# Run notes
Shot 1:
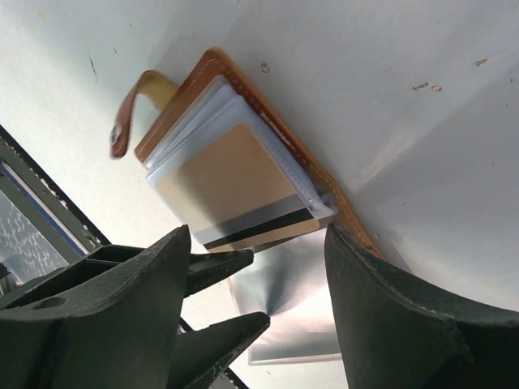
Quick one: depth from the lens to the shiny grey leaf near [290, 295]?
Around 0.202 m.
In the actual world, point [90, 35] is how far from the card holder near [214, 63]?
Around 0.087 m.
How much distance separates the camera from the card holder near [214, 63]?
Around 0.143 m.
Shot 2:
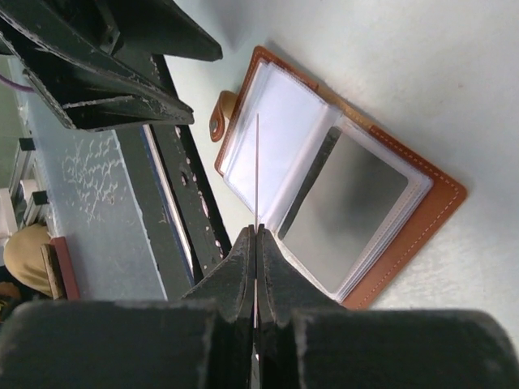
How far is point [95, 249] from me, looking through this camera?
Around 0.533 m.
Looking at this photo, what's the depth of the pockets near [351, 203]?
Around 0.192 m.
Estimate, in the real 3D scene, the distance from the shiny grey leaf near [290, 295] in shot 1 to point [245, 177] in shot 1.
Around 0.087 m.
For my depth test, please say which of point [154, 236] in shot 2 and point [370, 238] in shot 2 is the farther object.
Point [154, 236] in shot 2.
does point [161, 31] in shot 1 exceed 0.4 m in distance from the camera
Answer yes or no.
No.
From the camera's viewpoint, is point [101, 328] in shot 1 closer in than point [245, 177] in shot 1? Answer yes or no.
Yes.
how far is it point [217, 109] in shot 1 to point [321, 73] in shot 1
Around 0.044 m.
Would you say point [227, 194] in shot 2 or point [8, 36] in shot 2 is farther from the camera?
Point [227, 194] in shot 2.
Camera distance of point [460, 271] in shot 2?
Around 0.167 m.
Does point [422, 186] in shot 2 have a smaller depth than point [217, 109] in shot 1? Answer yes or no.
No.
